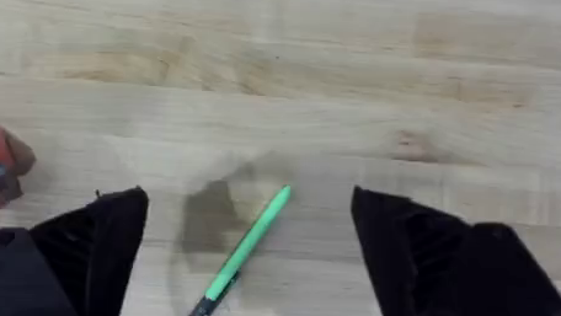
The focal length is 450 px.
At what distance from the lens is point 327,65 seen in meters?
0.398

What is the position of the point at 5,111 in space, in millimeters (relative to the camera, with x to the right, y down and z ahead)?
(-234, -40, 367)

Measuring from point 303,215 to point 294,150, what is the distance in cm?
5.6

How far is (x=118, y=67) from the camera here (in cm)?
37.9

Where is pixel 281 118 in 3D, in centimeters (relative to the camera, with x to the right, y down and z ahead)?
(0.0, -3.4, 39.0)

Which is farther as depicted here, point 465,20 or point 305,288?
point 465,20

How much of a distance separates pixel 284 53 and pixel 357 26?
69 mm

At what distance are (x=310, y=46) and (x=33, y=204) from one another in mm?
272

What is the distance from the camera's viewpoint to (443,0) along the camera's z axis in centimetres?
41.3

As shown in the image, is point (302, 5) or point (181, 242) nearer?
point (181, 242)

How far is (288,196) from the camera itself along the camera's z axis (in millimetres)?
381

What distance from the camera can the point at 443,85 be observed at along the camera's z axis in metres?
0.407

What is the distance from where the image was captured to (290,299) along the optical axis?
37.8 centimetres

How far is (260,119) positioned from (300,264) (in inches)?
5.06

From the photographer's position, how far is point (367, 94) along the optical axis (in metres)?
0.399

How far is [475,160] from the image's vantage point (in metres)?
0.404

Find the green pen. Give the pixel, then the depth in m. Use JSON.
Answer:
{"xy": [239, 256], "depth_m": 0.369}

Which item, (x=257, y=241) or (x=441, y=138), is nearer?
(x=257, y=241)
